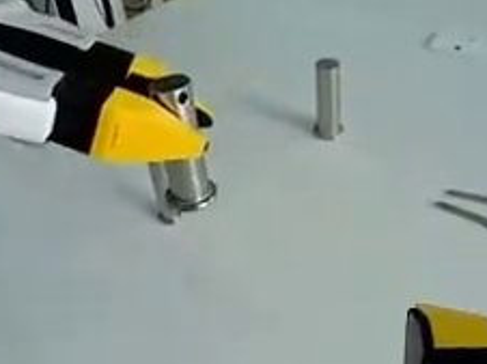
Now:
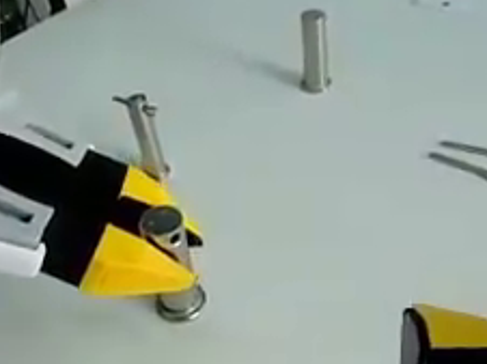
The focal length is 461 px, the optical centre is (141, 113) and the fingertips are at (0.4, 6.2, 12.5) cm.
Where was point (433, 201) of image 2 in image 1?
[439, 250]
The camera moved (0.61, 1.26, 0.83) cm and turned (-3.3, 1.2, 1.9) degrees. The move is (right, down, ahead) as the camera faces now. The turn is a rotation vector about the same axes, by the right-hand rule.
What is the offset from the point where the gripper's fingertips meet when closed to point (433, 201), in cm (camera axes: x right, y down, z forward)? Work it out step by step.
In image 1: (439, 250)
Lens distortion: too large to triangulate
Depth: about 23.2 cm
Right of the camera: about 17.5 cm
Down from the camera: about 5.3 cm
Offset = (right, down, depth) - fingertips = (17.5, 5.3, 23.2) - (0.4, 6.2, 12.5) = (17.1, -0.9, 10.7) cm
Would the fingertips close on that exact spot? no
